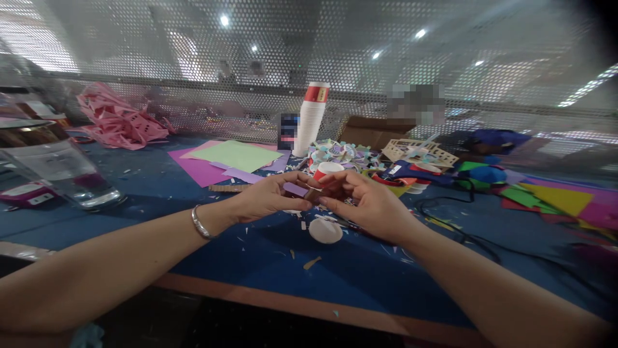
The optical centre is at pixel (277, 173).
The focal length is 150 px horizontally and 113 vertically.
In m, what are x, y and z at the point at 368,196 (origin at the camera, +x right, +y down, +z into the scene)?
(0.112, 0.037, 0.187)

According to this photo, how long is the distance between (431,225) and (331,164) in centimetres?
25.4

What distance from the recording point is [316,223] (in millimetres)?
273

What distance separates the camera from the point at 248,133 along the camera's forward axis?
2.482 ft

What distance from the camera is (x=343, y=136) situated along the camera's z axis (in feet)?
1.822

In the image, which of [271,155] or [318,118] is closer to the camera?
[318,118]

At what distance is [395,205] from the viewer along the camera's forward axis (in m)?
0.174

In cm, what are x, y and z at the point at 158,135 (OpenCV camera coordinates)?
(-47.1, -20.1, 59.3)

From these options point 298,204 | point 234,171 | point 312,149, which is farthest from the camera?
point 312,149

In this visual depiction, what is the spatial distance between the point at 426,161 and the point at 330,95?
442mm

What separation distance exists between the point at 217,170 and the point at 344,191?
0.338 metres

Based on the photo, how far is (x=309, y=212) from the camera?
307mm

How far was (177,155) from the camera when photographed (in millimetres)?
503

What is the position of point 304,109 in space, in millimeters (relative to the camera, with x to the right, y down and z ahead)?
(79, -254, 452)

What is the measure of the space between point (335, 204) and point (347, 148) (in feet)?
0.979

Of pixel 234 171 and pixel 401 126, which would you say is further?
pixel 401 126

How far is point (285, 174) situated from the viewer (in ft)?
0.765

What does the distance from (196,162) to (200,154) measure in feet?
0.222

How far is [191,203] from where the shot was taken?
1.031ft

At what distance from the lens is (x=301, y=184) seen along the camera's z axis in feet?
0.828

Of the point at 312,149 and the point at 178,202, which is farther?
the point at 312,149

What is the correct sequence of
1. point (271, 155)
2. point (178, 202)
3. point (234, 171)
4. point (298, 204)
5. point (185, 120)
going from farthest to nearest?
point (185, 120) > point (271, 155) > point (234, 171) > point (178, 202) > point (298, 204)

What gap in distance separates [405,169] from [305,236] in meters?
0.290
